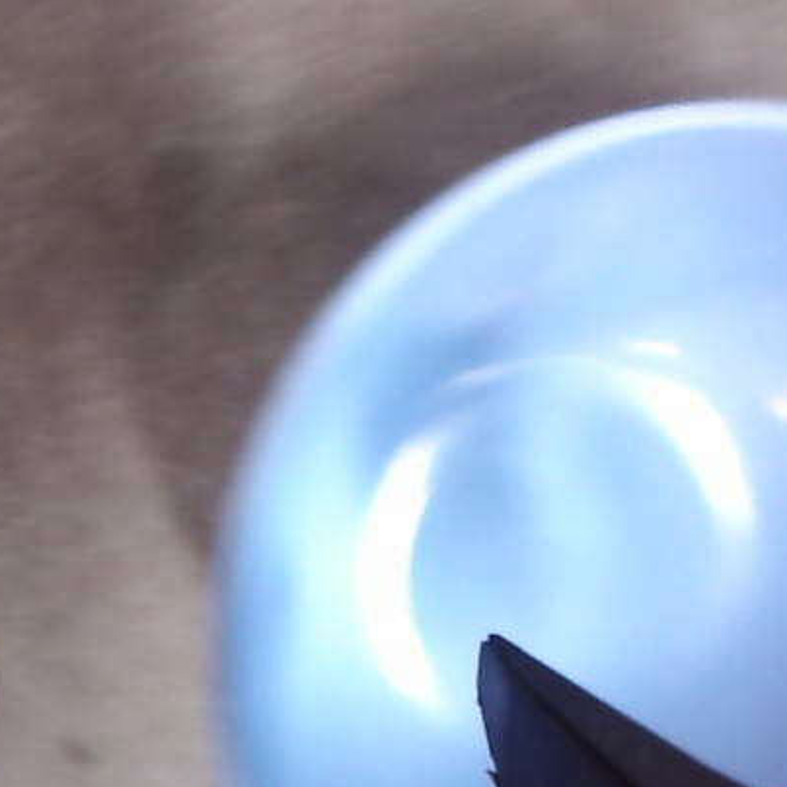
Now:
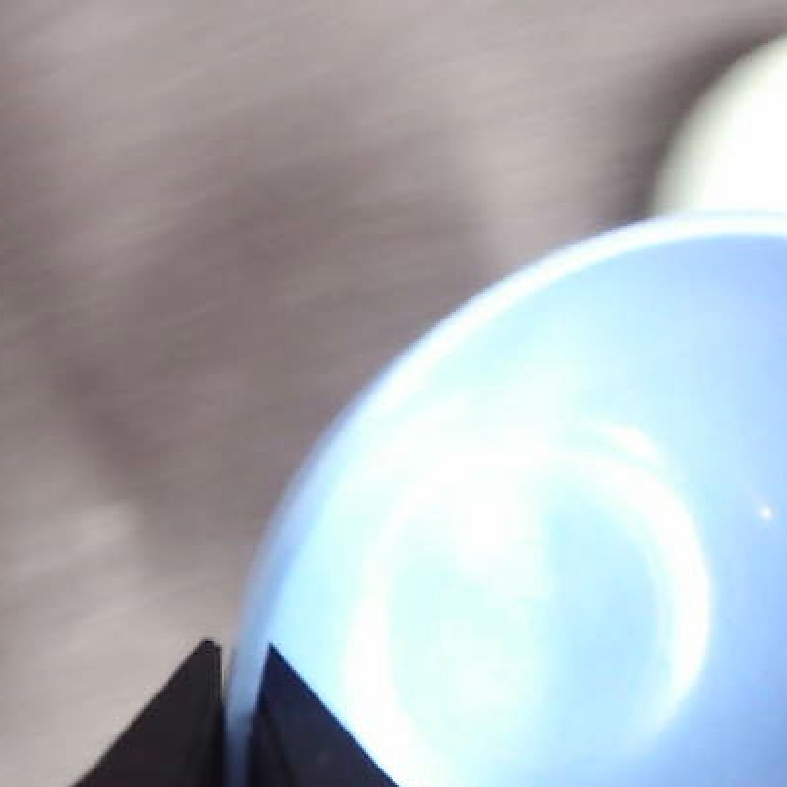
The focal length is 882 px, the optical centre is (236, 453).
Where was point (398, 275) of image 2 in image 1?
out of view
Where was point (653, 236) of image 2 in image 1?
moved
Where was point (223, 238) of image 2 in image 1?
out of view
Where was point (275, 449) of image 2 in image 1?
hidden
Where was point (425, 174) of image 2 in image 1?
out of view
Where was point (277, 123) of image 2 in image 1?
out of view
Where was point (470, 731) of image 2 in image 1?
out of view
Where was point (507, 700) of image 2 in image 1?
out of view
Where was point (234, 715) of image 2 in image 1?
on the gripper
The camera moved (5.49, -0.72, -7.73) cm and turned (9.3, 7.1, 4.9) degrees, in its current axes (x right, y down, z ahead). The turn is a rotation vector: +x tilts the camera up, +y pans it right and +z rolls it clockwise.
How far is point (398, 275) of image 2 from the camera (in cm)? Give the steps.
Match in image 1: out of view, so can't triangulate
Estimated depth ≈ 27.2 cm
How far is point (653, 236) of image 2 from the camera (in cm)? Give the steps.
Match in image 1: it moved, so can't triangulate
Estimated depth ≈ 10.9 cm
